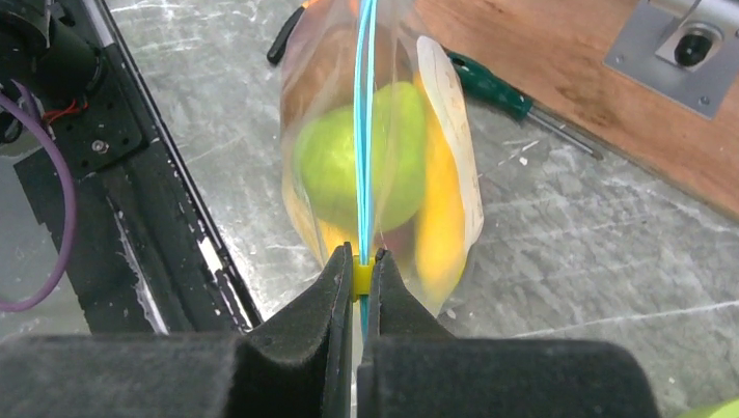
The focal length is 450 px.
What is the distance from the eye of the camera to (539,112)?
0.387 m

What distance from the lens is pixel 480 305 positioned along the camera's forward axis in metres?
0.356

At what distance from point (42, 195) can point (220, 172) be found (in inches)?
6.25

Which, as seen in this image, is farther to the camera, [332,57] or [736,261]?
[736,261]

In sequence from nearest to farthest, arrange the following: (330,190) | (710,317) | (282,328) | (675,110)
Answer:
(282,328) < (330,190) < (710,317) < (675,110)

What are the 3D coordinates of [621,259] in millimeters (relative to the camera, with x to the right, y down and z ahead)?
(202, 41, 355)

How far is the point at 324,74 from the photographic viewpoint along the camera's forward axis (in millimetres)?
242

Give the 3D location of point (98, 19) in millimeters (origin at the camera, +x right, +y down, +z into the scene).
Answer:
(-265, -186, 441)

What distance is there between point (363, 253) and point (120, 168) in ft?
1.148

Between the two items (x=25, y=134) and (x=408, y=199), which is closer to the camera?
(x=408, y=199)

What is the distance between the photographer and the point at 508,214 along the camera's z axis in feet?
1.215

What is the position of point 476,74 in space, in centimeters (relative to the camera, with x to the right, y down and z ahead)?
(9.1, -11.4, 37.6)

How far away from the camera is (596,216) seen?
0.364m

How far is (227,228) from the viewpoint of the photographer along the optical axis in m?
0.387

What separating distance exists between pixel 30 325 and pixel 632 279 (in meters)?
0.491

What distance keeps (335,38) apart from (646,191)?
0.948 ft

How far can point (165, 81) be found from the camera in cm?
42.4

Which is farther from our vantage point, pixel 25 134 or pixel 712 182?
pixel 25 134

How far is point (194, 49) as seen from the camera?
0.429 meters

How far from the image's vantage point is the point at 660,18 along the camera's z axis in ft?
1.247

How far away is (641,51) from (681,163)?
0.337ft

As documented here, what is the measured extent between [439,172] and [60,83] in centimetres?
34.3

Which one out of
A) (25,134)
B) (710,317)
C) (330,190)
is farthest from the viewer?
(25,134)
